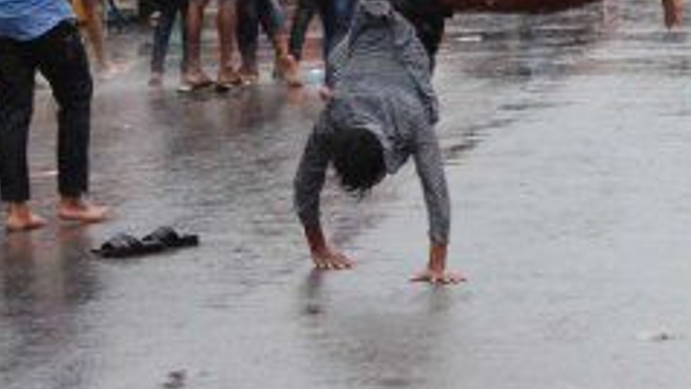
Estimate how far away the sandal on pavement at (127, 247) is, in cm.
1154.7
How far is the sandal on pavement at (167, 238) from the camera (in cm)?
1171.1
